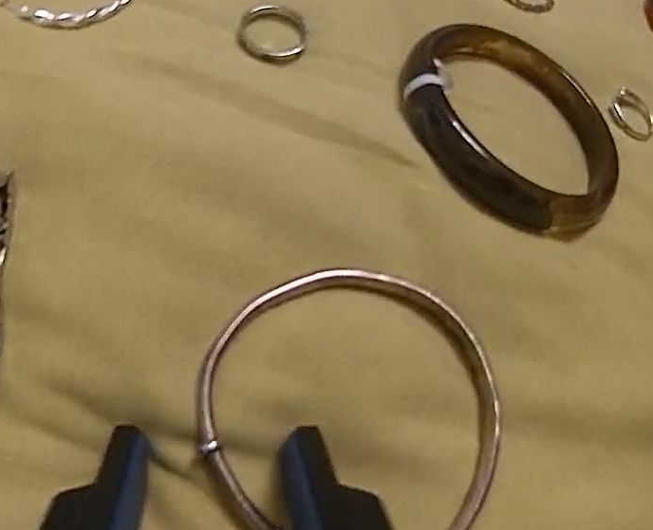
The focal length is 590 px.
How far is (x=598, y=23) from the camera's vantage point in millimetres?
220

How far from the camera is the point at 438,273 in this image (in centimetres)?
13.5

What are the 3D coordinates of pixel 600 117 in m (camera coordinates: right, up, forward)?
(0.095, 0.050, 0.179)

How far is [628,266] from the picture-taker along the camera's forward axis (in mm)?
156

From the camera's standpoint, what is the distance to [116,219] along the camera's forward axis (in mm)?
118

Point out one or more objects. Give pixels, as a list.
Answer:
- dark brown bangle (507, 127)
- small ring (271, 34)
- thin metal bangle (350, 402)

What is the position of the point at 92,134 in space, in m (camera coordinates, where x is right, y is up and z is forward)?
(-0.053, 0.031, 0.126)

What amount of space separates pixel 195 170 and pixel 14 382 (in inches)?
2.41

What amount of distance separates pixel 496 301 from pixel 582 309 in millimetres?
28

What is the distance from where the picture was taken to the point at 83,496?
0.084 meters

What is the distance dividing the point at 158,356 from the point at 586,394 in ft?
0.330

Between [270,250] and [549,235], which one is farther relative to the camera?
[549,235]

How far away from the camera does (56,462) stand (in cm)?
9.5

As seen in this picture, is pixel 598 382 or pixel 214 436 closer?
pixel 214 436

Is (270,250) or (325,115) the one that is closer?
(270,250)

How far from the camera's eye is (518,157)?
0.160 meters

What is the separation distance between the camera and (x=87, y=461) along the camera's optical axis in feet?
0.317
